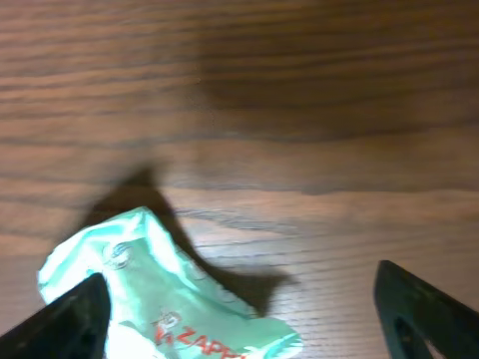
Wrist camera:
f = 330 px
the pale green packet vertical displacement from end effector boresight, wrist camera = 2 inches down
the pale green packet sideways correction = 1 inch to the left
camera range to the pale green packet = 6 inches
